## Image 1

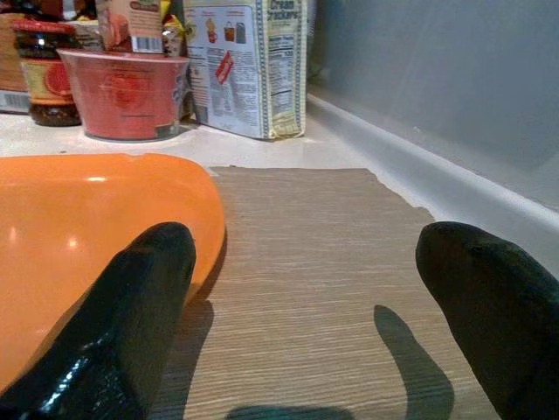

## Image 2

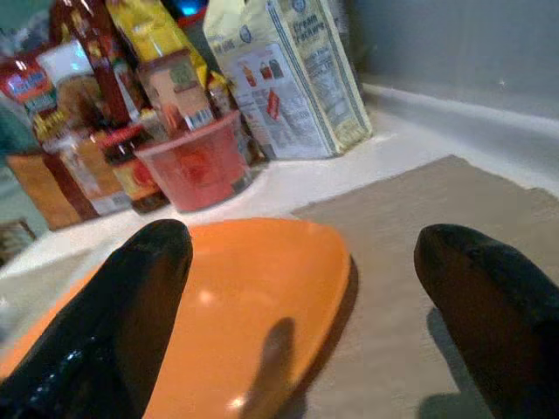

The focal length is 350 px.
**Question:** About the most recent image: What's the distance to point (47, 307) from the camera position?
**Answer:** 310 millimetres

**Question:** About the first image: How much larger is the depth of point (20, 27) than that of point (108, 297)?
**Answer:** 302 millimetres

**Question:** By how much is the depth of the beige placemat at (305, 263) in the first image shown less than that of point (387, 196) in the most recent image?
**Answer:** 94 millimetres

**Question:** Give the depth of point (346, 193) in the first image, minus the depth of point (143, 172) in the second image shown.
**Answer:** -167 millimetres

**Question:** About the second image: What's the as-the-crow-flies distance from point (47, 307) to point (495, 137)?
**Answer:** 398 millimetres

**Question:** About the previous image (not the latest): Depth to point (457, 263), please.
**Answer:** 84 millimetres

